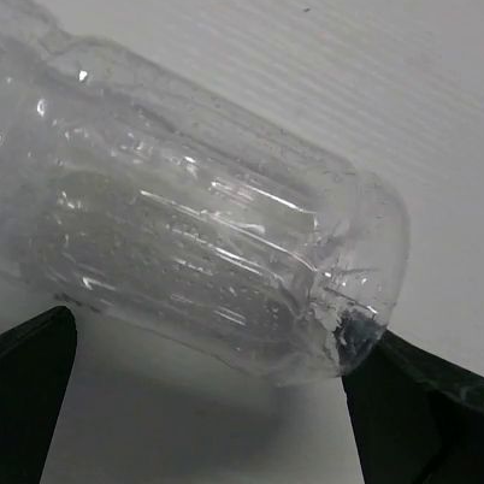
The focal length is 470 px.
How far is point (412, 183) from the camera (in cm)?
17.0
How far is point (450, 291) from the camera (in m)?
0.177
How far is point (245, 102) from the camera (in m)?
0.156
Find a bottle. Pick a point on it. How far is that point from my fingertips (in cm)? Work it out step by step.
Where the fingertips would meet: at (203, 320), depth ≈ 14.9 cm
Bottle: at (22, 147), depth ≈ 13.5 cm
Ahead = object depth - fingertip depth = 13.5 - 14.9 = -1.4 cm
Right of the fingertips ≈ -5.2 cm
Down from the fingertips ≈ -5.1 cm
Straight-line distance = sqrt(ahead^2 + right^2 + down^2) = sqrt((-1.4)^2 + (-5.2)^2 + (-5.1)^2) = 7.4 cm
